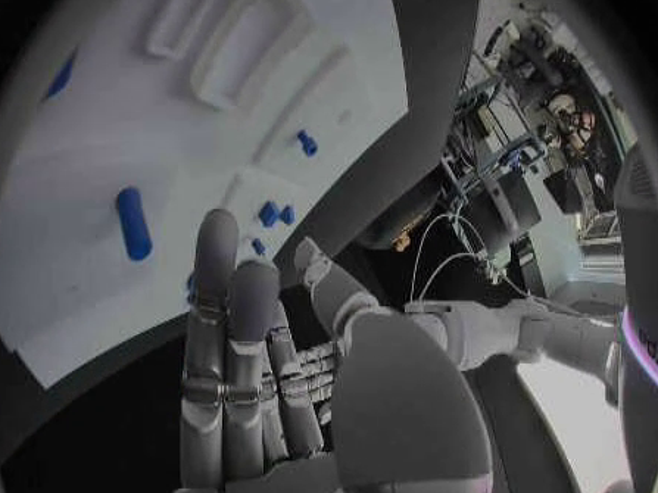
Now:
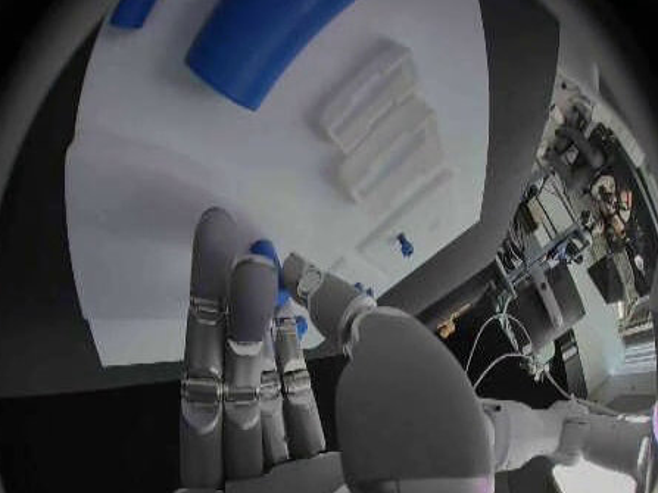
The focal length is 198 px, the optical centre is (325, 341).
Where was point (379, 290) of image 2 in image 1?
[300, 210]
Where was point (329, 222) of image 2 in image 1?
[202, 143]
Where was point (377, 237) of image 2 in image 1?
[271, 142]
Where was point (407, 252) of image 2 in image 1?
[309, 149]
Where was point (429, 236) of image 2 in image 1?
[339, 129]
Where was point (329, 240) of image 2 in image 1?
[211, 162]
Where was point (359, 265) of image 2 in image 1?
[264, 181]
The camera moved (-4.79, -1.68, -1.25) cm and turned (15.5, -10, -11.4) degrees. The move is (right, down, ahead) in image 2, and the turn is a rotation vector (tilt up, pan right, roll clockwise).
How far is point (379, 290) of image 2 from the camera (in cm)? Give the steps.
In image 1: (300, 210)
Lens distortion: too large to triangulate
Estimated depth ≈ 32.3 cm
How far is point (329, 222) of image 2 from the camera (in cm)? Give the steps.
In image 1: (202, 143)
Lens distortion: too large to triangulate
Estimated depth ≈ 14.9 cm
